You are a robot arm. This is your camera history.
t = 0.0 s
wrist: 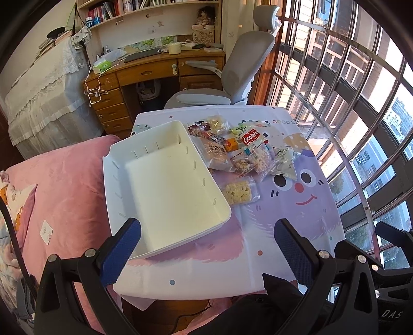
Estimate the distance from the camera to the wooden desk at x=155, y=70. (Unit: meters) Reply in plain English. Somewhere near 0.969 m.
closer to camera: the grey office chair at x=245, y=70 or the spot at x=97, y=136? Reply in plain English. The grey office chair at x=245, y=70 is nearer the lens.
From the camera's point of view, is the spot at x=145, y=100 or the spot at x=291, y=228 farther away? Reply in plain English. The spot at x=145, y=100, it's more distant.
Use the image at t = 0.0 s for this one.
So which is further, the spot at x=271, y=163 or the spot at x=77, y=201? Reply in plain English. The spot at x=77, y=201 lies farther out.
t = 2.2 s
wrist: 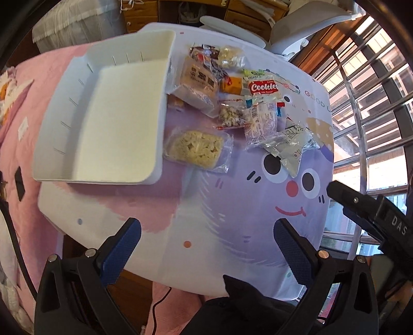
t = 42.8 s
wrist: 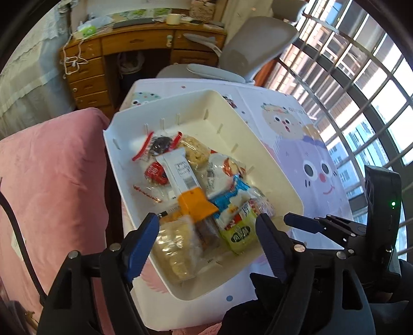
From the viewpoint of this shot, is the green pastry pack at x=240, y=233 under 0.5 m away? yep
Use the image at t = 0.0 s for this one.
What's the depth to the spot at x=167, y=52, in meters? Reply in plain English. It's roughly 0.962 m from the lens.
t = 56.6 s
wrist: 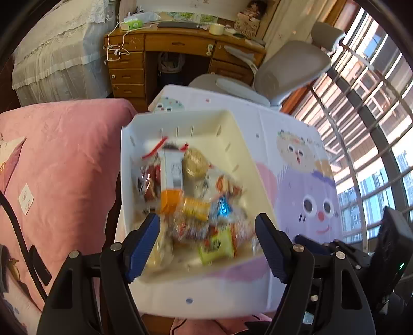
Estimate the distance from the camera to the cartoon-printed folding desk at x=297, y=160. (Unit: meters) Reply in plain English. It's 0.458 m away.
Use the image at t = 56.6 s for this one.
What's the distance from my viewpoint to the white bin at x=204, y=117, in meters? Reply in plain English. Close to 0.363 m.
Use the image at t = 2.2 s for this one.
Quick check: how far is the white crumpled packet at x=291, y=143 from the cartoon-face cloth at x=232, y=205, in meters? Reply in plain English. approx 0.155 m
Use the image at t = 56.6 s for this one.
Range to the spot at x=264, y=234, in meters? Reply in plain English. 0.099 m from the camera.
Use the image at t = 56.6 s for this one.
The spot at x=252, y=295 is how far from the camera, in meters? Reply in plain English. 0.264 m.
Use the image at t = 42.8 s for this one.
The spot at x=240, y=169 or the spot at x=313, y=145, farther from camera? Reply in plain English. That's the spot at x=313, y=145.
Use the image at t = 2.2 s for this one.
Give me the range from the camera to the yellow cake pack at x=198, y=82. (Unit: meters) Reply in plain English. The depth is 0.251 m.
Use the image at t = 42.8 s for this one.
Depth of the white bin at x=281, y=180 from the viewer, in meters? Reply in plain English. It's 0.265 m away.
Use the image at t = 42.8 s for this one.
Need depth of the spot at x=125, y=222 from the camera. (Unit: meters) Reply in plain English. About 0.248 m.
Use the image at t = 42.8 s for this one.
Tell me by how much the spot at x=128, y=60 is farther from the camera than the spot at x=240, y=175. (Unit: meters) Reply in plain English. Approximately 0.800 m.
